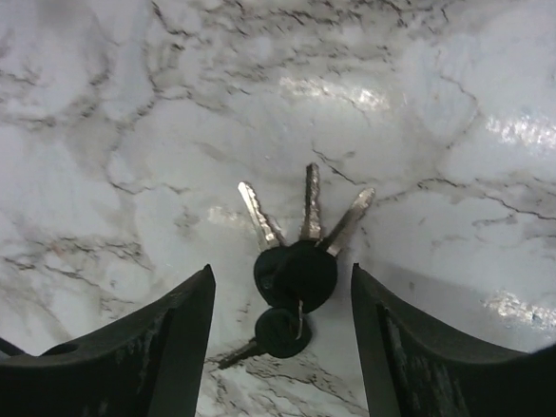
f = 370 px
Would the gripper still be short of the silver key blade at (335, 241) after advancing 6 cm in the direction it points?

no

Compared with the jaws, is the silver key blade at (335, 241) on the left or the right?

right

